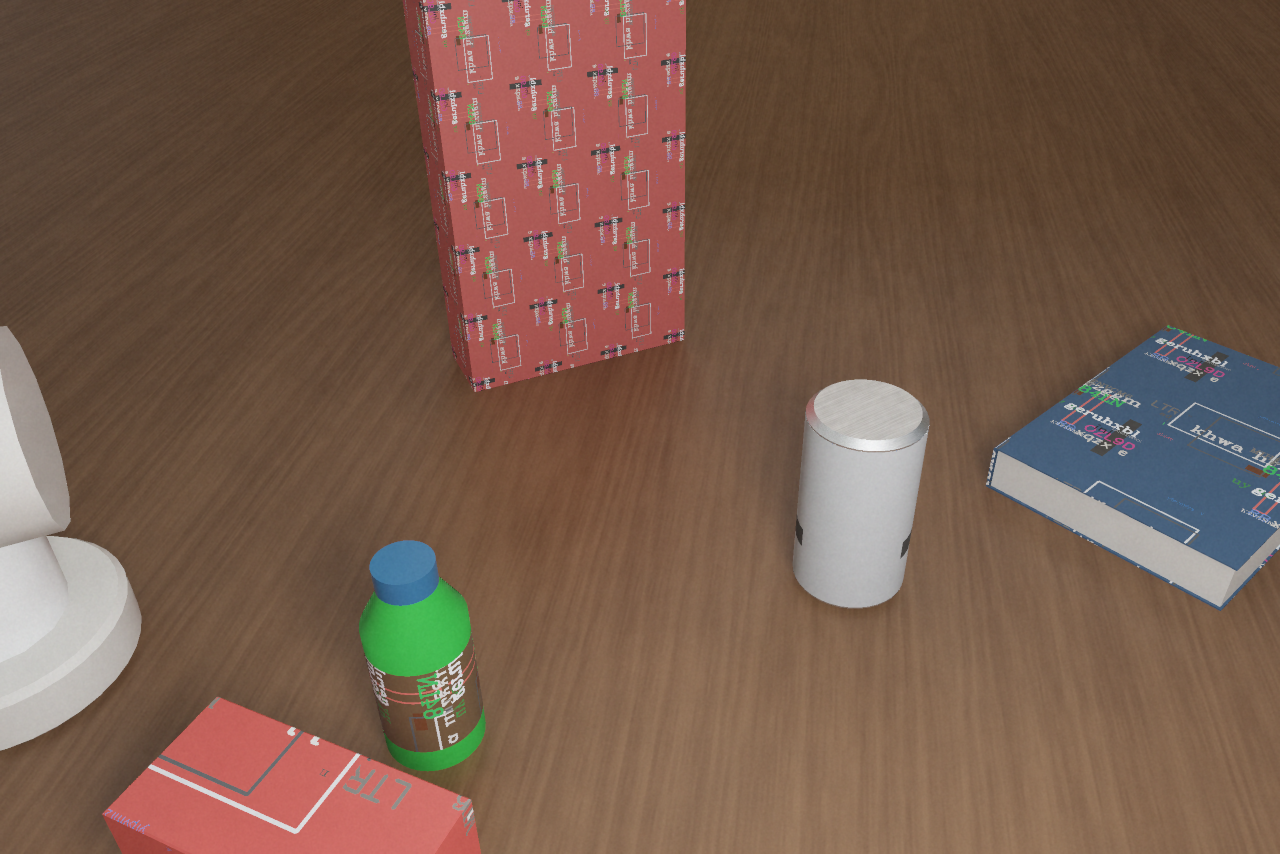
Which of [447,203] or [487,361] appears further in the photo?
[487,361]

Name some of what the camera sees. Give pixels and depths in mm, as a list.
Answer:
- book (1161, 463): 680 mm

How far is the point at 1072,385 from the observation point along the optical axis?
0.81 m

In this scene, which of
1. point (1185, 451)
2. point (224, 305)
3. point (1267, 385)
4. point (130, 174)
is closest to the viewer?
point (1185, 451)

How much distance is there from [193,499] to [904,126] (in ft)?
3.00

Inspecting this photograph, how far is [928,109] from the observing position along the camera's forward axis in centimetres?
131.3

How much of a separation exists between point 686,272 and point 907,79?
0.62m

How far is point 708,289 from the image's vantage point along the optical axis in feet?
3.11

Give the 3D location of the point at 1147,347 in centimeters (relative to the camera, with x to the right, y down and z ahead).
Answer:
(37.6, -5.9, 79.4)

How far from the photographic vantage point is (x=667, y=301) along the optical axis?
2.788ft

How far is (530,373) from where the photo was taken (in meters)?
0.83

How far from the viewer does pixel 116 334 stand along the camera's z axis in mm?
904

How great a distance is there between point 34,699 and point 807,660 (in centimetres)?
40.5

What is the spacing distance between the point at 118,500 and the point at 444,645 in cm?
34.8

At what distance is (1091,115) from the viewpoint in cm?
128.5

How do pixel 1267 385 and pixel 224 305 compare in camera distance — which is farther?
pixel 224 305

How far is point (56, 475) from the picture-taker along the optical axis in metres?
0.56

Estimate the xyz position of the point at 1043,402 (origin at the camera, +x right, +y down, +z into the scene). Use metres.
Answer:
(0.299, -0.018, 0.795)
